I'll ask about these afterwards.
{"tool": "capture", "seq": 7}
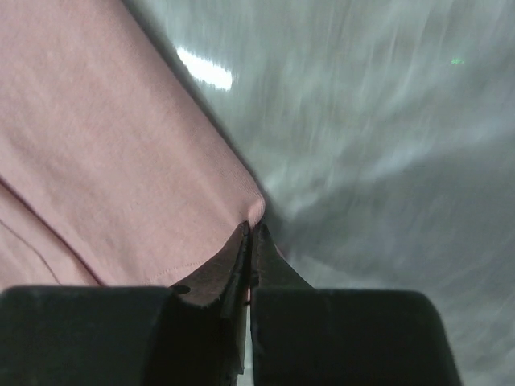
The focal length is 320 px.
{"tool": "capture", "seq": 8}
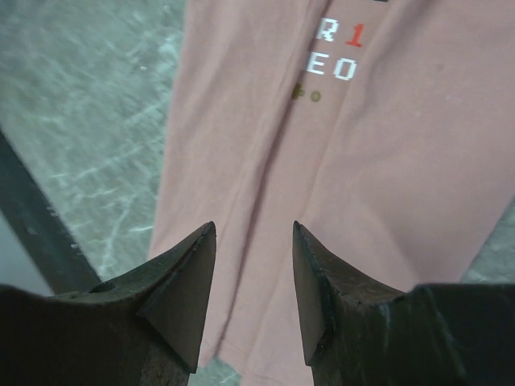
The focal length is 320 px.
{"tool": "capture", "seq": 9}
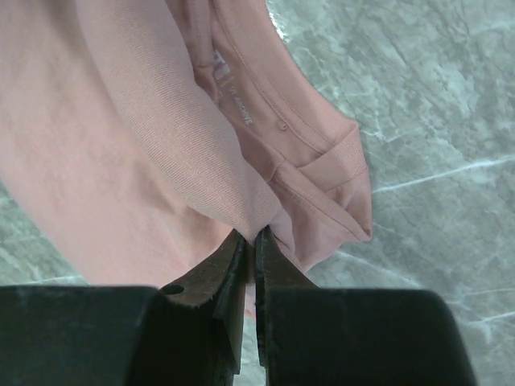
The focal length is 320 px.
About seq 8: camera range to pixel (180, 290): 3 inches
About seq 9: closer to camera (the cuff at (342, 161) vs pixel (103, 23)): Pixel (103, 23)
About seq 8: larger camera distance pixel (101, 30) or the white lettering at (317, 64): Pixel (101, 30)
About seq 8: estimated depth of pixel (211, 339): 13 inches
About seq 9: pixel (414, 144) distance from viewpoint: 8 inches
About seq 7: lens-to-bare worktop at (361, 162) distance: 5 inches
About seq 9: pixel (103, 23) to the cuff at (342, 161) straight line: 6 inches
